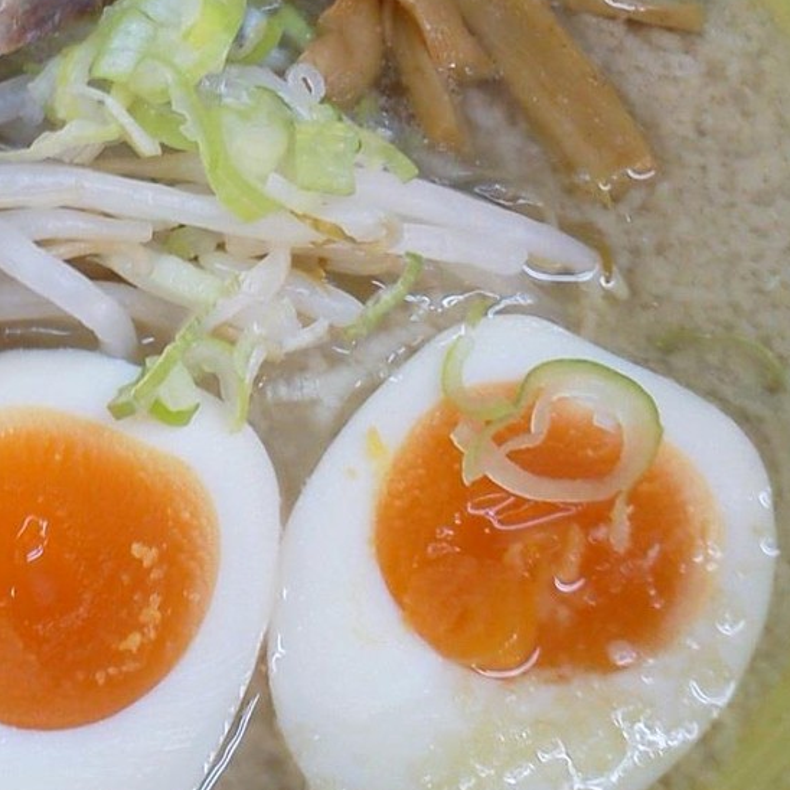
Would you mind estimating how wide the egg yolk at pixel [542, 549] is, in millimeters? Roughly is fine. Digits only.
31
I need the length of the sliced green onion at pixel [538, 420]. In millimeters, please. Roughly is fine. Digits only.
19
Tell me the width of the sliced green onion at pixel [538, 420] in the real world. In millimeters, please. Roughly is fine. Digits only.
13
